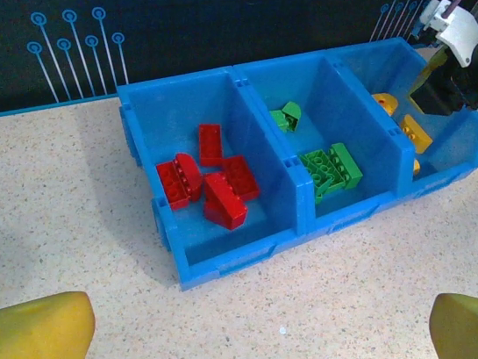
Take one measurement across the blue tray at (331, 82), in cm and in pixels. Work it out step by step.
Actual size ≈ 25.0 cm
Edge pixels: (279, 58), (341, 229)
Size in the image = √((341 - 279)² + (229 - 58)²) = 182 px
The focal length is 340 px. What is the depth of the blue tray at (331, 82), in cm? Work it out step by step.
Distance from the camera = focal length · actual size / size in the image = 340 · 25.0 / 182 = 46.7 cm
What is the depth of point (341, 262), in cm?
44.7
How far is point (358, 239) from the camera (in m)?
0.469
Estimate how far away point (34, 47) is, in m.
0.464
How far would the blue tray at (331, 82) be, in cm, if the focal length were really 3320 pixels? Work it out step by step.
Distance from the camera = focal length · actual size / size in the image = 3320 · 25.0 / 182 = 456.0 cm
